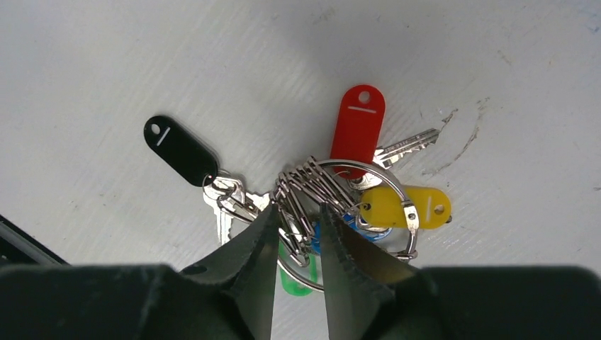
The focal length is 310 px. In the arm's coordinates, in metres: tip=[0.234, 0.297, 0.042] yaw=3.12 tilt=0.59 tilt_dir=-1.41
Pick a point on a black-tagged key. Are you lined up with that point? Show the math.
Black-tagged key: pixel (173, 144)
Spot straight below the gripper: (302, 195)
Error right in the image ≈ -0.072 m
Error up in the image ≈ 0.026 m
Image right, in the arm's axes = (cos(yaw), sin(yaw)) = (cos(3.12), sin(3.12)) = (-1.000, 0.022)
Image up, in the arm's axes = (-sin(yaw), cos(yaw)) = (-0.022, -1.000)
Move = error right × image right + error up × image up = -0.072 × (-1.000, 0.022) + 0.026 × (-0.022, -1.000) = (0.071, -0.028) m
Goal = tip + move = (0.234, 0.297) + (0.071, -0.028) = (0.305, 0.269) m
Distance to move = √(0.071² + (-0.028)²) = 0.076 m
Lined up (within 0.02 m)? 0.076 ≥ 0.02, so no
